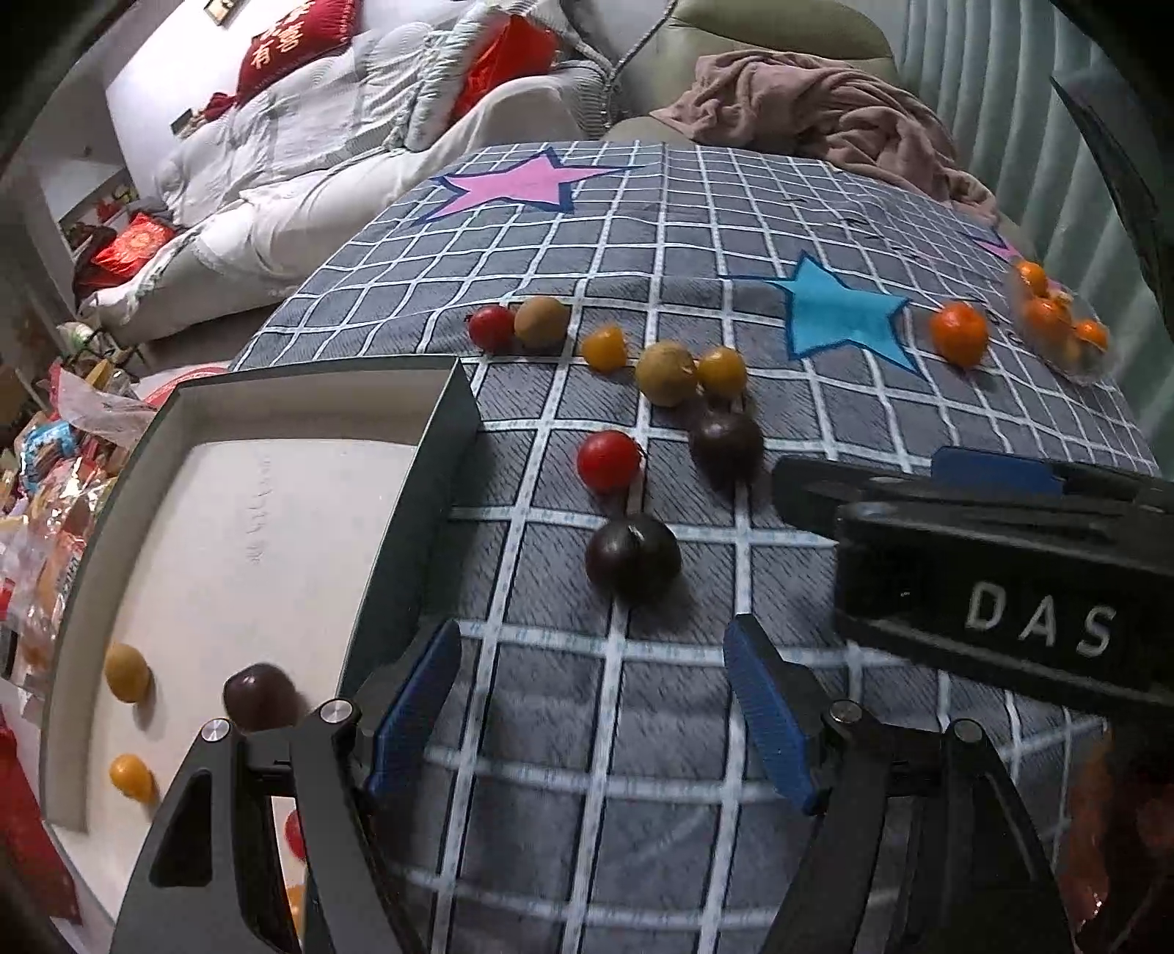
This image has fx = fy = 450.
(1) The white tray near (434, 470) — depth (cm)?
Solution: Looks like 14.9 centimeters.
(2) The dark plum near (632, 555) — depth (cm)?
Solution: Looks like 13.1 centimeters.
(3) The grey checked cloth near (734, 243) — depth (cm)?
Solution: Looks like 26.8 centimeters.
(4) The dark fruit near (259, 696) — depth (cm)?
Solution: Looks like 10.4 centimeters.
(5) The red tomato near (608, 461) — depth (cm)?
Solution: Looks like 15.3 centimeters.
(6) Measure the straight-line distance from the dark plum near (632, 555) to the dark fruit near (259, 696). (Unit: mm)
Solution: About 127 millimeters.
